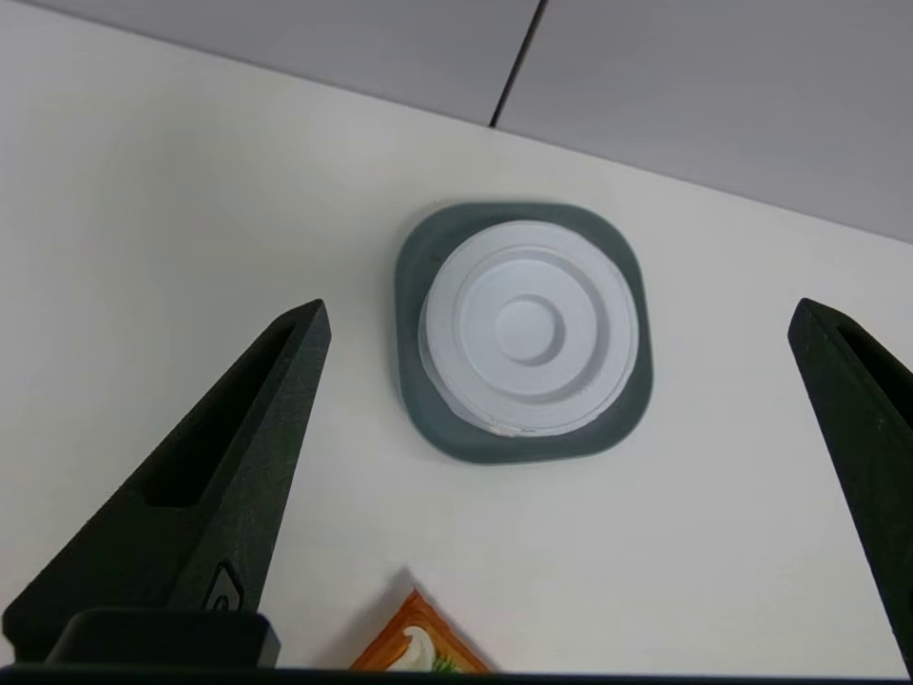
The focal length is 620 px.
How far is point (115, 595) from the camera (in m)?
0.061
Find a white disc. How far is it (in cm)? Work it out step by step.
Pixel: (531, 320)
Endpoints: (420, 328), (637, 328)
Size in pixels = 637 − 420 = 217 px
Real size ≈ 11.3 cm
Depth = focal length × real size ÷ size in pixels = 620 × 11.3 ÷ 217 = 32.3 cm
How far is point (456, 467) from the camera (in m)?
0.323
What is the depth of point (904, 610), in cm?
8.2
